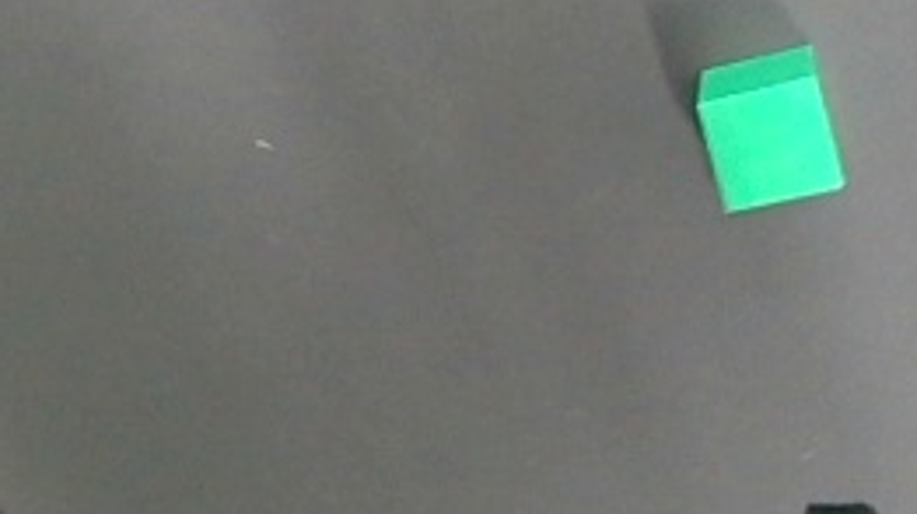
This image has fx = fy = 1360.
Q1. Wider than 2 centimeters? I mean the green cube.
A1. Yes.

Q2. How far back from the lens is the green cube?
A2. Roughly 39 centimeters.

